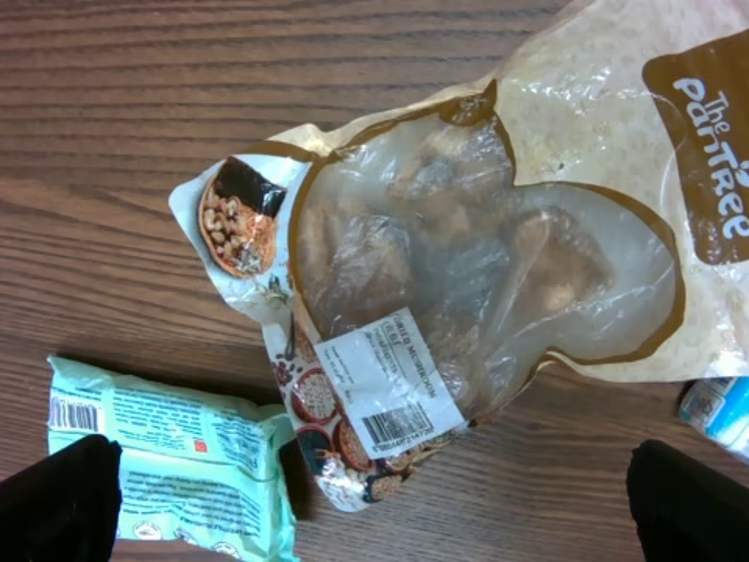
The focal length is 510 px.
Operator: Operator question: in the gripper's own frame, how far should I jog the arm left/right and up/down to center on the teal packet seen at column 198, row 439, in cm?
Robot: left 7.8 cm and down 7.5 cm
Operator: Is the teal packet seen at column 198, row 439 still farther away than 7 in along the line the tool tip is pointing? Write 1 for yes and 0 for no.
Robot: 0
